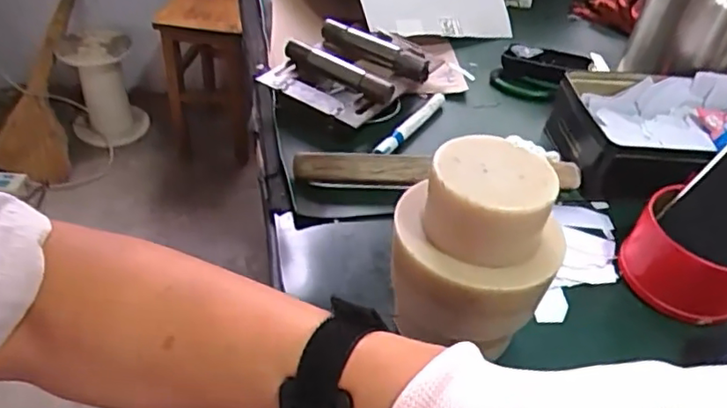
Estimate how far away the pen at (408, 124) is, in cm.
66.0
